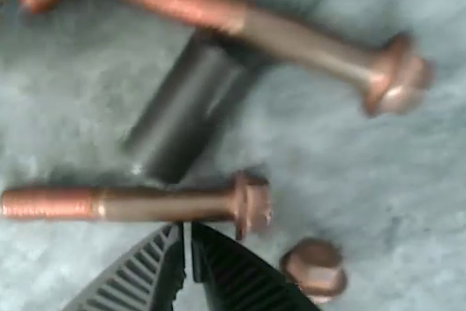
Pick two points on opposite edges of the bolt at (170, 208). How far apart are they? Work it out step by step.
True span ≈ 7.5 cm
Edge pixels: (19, 219), (270, 202)
Span in pixels = sqrt((270 - 19)^2 + (219 - 202)^2) = 252 px
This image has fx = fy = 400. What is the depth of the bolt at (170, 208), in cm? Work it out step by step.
Distance from the camera = focal length * true span / span in pixels = 400 * 7.5 / 252 = 11.9 cm
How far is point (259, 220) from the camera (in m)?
0.114
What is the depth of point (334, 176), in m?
0.113
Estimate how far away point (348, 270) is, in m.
0.128
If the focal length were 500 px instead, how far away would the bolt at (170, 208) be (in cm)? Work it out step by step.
Distance from the camera = focal length * true span / span in pixels = 500 * 7.5 / 252 = 14.9 cm
